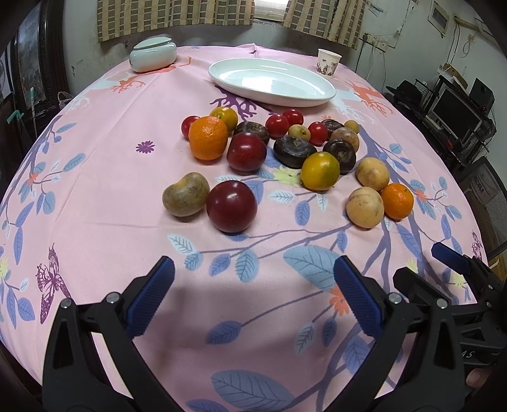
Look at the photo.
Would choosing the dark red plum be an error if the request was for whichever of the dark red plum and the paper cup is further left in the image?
no
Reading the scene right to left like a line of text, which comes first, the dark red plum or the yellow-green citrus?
the yellow-green citrus
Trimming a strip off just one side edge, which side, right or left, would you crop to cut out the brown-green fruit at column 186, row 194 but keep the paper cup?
left
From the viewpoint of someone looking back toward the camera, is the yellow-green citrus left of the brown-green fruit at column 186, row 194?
yes
